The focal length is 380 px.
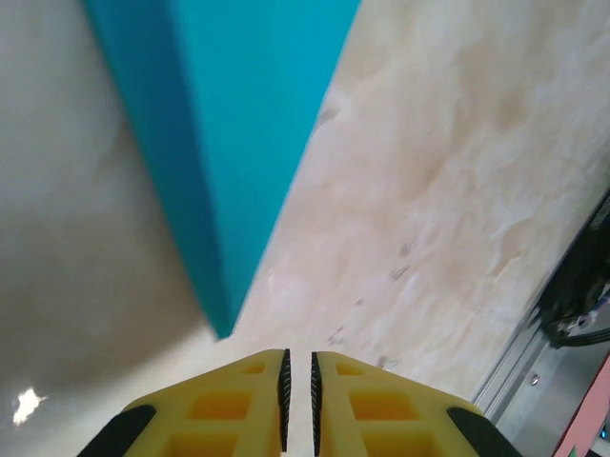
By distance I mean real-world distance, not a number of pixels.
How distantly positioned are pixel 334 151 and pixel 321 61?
0.087 feet

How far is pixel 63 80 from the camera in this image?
2.79 inches

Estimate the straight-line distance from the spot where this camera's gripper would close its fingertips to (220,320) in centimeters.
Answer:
2.5

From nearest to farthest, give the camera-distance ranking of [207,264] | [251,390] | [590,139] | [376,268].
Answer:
[251,390], [207,264], [376,268], [590,139]

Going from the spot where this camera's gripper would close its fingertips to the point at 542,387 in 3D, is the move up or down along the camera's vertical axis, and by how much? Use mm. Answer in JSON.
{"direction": "down", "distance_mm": 106}

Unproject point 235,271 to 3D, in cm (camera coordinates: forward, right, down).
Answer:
(9.7, -1.6, 1.0)

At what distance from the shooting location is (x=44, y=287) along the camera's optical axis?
0.08m

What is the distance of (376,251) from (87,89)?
10.5cm

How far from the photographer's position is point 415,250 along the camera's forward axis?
0.16 metres

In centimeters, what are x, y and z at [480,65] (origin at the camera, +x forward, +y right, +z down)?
(15.1, 7.4, -6.8)

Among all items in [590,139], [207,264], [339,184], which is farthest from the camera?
[590,139]

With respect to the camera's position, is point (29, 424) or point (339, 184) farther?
point (339, 184)

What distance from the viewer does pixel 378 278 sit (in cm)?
14.7

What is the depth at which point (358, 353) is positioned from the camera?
0.499ft

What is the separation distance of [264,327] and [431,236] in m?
0.09

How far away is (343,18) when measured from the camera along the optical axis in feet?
0.34

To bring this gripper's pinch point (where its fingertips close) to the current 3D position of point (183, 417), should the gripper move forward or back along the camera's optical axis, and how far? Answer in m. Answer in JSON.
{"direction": "back", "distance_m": 0.033}

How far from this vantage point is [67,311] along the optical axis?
0.269 ft

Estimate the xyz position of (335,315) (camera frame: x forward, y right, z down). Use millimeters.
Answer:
(137, 14, 31)

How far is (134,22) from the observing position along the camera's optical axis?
0.07 m

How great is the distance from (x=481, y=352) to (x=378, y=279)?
0.428 ft

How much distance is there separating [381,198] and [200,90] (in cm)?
7.7

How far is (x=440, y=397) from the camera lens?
0.07m

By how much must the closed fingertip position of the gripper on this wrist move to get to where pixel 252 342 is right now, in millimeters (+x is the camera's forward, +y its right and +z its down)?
(23, -15, 0)

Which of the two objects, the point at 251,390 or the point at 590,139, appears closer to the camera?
the point at 251,390

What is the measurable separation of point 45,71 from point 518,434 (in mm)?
414

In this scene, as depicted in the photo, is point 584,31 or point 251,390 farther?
point 584,31
